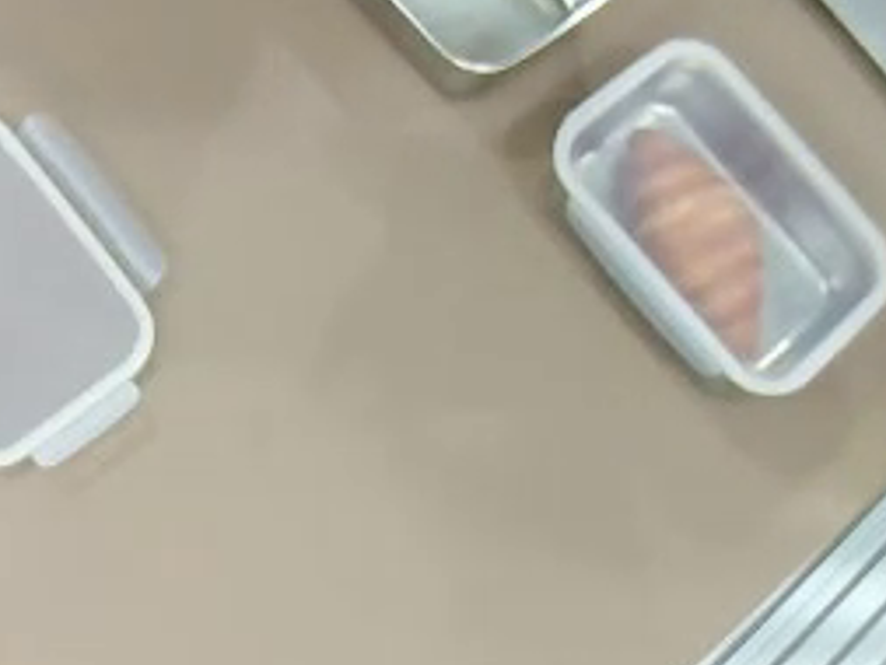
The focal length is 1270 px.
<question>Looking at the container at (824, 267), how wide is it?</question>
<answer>19.4 cm</answer>
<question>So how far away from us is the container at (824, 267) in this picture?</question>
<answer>70.2 cm</answer>
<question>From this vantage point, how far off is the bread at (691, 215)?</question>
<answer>70.3 cm</answer>
